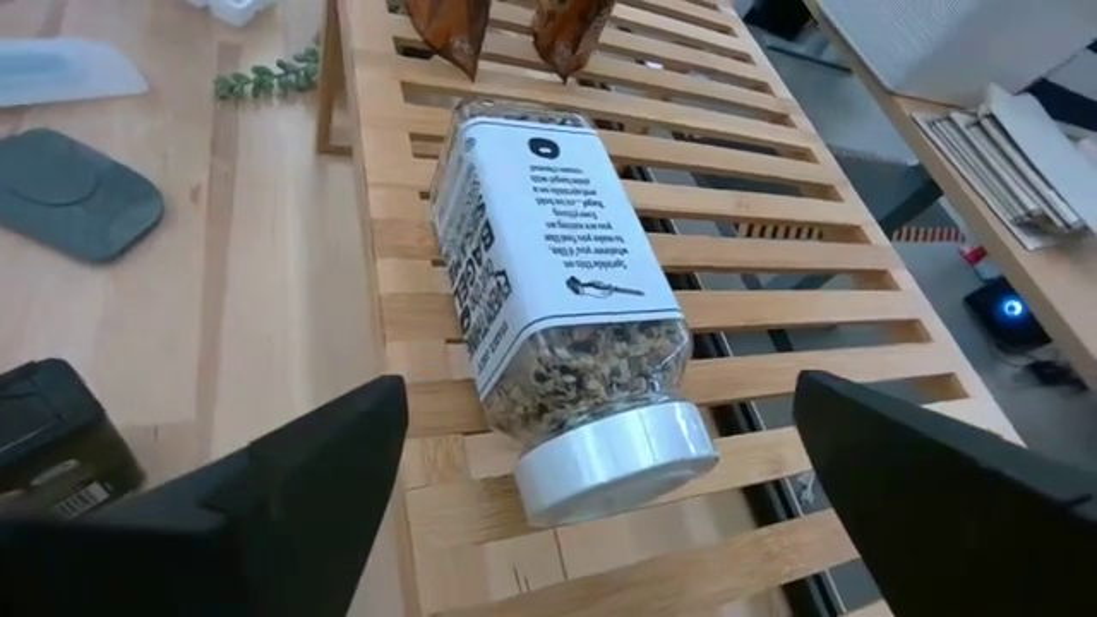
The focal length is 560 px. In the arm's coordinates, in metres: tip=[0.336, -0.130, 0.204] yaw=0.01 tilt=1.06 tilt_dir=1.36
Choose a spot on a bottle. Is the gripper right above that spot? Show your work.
Bottle: pixel (559, 340)
Where the gripper would land: (589, 417)
Gap right in the image ≈ -0.008 m
Gap up in the image ≈ 0.014 m
Image right, in the arm's axes = (cos(yaw), sin(yaw)) = (cos(0.01), sin(0.01)) = (1.000, 0.010)
Image up, in the arm's axes = (-sin(yaw), cos(yaw)) = (-0.010, 1.000)
Move = gap right × image right + gap up × image up = -0.008 × (1.000, 0.010) + 0.014 × (-0.010, 1.000) = (-0.008, 0.014) m
Goal = tip + move = (0.336, -0.130) + (-0.008, 0.014) = (0.328, -0.116) m
Length of the move = √((-0.008)² + 0.014²) = 0.016 m
Lined up (within 0.02 m)? 0.016 < 0.02, so yes
